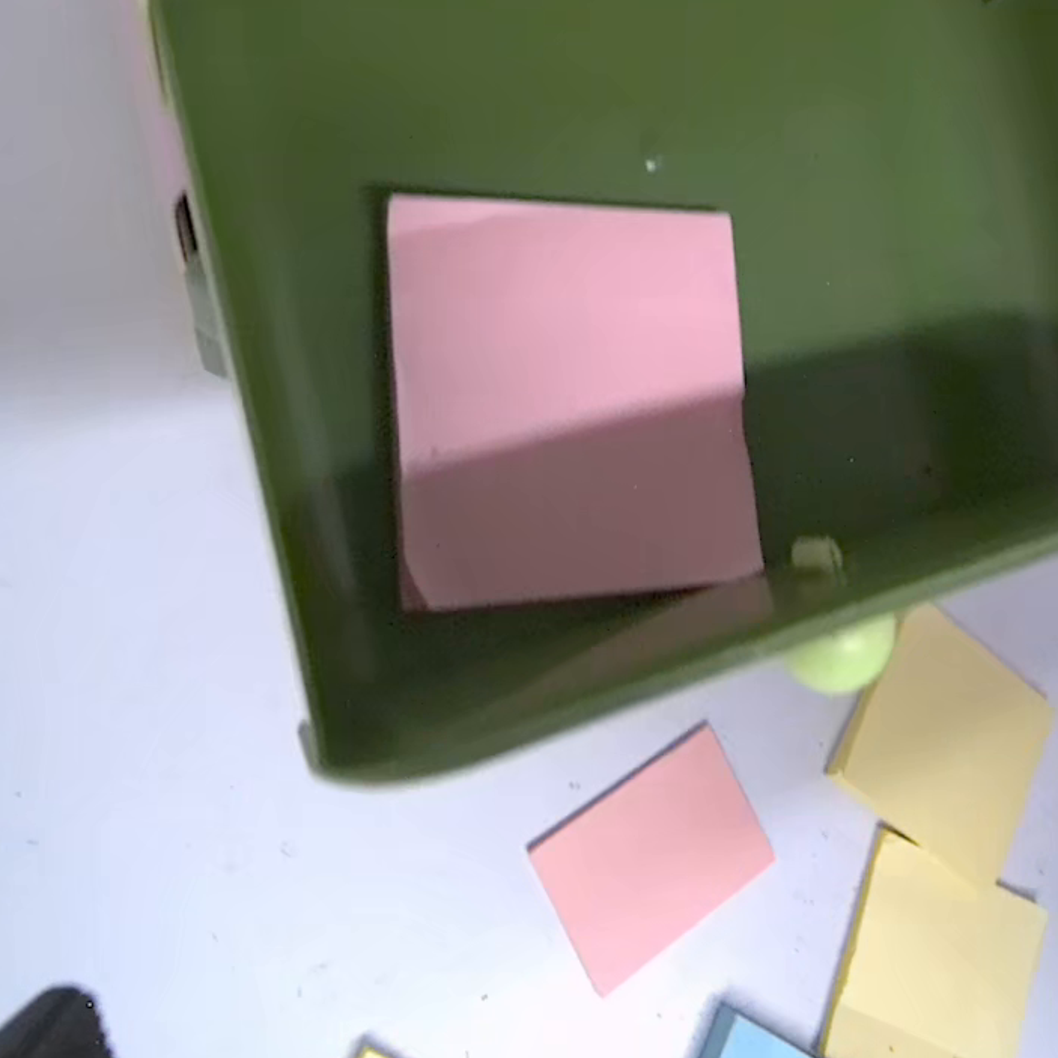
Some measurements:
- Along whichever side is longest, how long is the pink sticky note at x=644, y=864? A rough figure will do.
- Approximately 0.08 m.
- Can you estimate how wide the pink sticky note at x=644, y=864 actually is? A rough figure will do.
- Around 0.05 m across.
